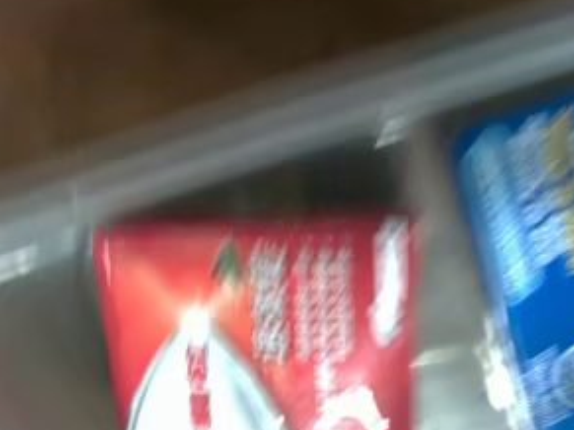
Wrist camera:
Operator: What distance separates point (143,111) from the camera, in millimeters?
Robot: 210 millimeters
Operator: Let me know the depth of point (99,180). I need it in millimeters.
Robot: 213 millimeters
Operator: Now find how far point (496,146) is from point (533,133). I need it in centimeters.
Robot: 1.1 centimeters
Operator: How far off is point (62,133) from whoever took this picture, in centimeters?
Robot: 21.3 centimeters
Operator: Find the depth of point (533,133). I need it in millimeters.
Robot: 171 millimeters
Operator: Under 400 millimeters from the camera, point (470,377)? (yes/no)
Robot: Yes
